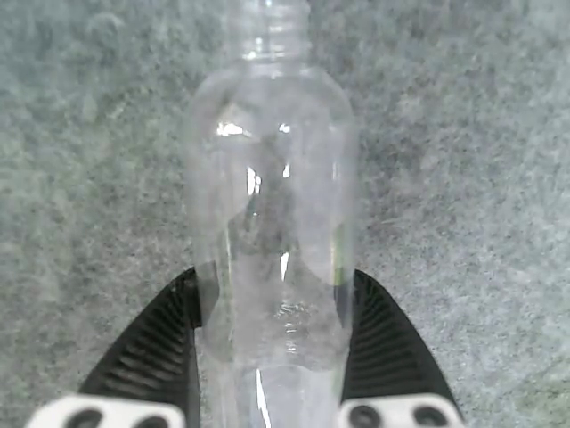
**Question:** Work out how far the spot at (303, 123) is from the camera's viewpoint. (Unit: centimeters)
**Answer:** roughly 11.9 cm

**Question:** Give an estimate of the distance between the spot at (501, 66) and the spot at (303, 123). (Unit: centimeters)
**Answer:** roughly 6.7 cm

**Question:** Taking the spot at (151, 66) as the closer one, how much farther is the spot at (541, 362)? (Unit: centimeters)
**Answer:** roughly 5.5 cm

**Question:** In this image, which is closer: the spot at (227, 219) or the spot at (411, 354)?
**Answer:** the spot at (411, 354)

**Question:** What's the camera's distance to the spot at (219, 126)? (Unit: centimeters)
**Answer:** roughly 11.6 cm

**Question:** Give me the range from the camera to the spot at (501, 66). (Unit: centimeters)
**Answer:** roughly 12.8 cm

**Question:** What's the length of the vector from the spot at (219, 126) to the spot at (541, 362)? (Unit: centimeters)
**Answer:** roughly 16.2 cm

